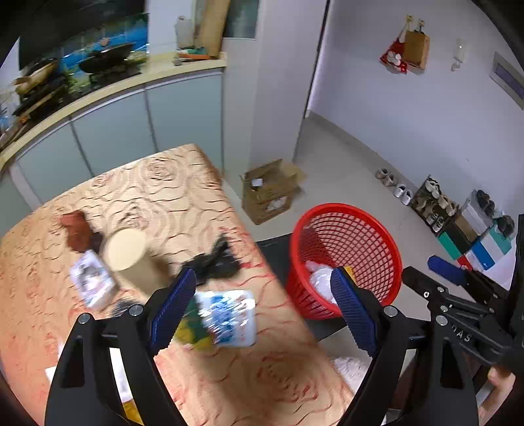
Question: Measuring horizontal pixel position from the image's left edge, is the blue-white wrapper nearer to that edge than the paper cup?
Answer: no

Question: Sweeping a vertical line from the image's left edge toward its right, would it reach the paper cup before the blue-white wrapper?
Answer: yes

